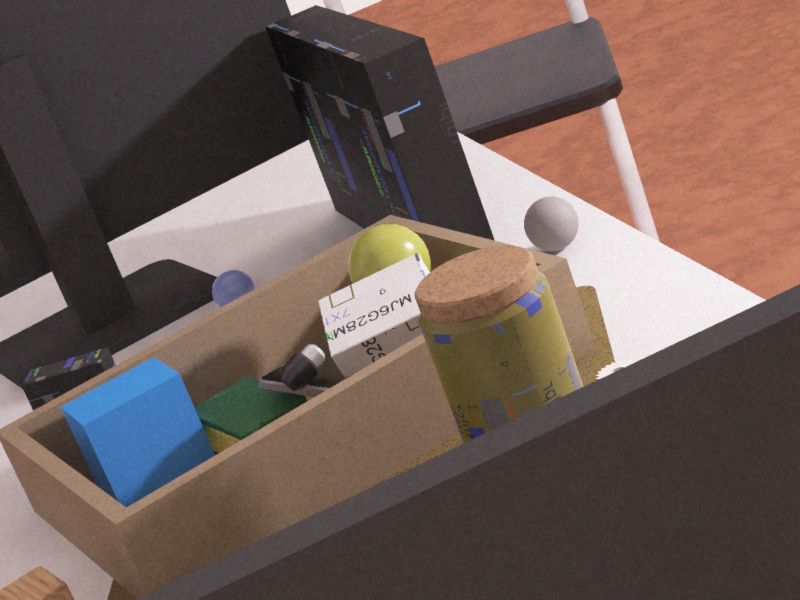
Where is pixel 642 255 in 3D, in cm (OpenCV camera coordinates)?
(19.8, -3.6, 140.0)

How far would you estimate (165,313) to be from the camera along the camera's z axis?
1638 mm

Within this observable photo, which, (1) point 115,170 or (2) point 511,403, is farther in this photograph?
(1) point 115,170

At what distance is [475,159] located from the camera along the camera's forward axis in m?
1.773

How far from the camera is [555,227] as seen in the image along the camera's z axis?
56.86 inches

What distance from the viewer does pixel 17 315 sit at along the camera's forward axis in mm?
1823

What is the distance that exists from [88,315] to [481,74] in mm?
1240

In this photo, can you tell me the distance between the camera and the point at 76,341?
1652 millimetres

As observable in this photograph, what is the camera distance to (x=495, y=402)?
42.61 inches

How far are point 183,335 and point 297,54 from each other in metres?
0.372

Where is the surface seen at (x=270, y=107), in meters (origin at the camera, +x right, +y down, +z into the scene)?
(-0.132, -0.196, 1.738)

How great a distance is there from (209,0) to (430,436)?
2.129 feet

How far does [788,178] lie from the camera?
10.357 ft

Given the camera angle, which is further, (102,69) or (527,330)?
(102,69)

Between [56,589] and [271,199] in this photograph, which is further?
[271,199]

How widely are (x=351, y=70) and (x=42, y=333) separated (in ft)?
1.500

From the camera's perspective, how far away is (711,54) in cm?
398.8

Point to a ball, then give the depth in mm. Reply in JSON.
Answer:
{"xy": [231, 286], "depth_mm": 1577}
